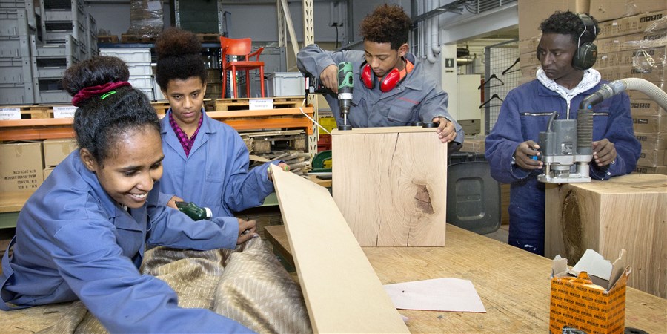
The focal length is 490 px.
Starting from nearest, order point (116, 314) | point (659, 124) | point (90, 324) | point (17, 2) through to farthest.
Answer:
point (116, 314), point (90, 324), point (659, 124), point (17, 2)

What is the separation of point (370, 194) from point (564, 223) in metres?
0.62

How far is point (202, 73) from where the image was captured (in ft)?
7.22

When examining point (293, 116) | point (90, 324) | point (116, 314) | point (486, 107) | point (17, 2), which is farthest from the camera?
point (486, 107)

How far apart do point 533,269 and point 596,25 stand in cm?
113

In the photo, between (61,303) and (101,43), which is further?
(101,43)

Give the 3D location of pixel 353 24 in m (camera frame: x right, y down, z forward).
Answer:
(0.41, -2.95, 10.13)

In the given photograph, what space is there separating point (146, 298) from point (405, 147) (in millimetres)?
1005

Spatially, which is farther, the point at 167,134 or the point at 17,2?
the point at 17,2

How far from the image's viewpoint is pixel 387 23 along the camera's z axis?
7.00 ft

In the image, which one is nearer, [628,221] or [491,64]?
[628,221]

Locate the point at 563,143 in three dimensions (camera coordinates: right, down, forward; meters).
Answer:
(0.71, -0.07, 1.51)

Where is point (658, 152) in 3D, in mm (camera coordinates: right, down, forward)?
(1865, -83, 2814)

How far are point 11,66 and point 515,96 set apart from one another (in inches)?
199

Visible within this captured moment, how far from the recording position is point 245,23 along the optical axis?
1081 centimetres

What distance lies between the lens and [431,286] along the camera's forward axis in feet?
4.17

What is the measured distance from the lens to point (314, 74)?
243cm

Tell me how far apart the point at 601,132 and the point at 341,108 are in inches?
39.3

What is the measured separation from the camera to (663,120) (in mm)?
2783

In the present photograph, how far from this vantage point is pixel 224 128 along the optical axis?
219 centimetres

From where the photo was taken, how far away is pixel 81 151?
1.15m

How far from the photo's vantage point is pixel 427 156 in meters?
1.67

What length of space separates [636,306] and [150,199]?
51.3 inches
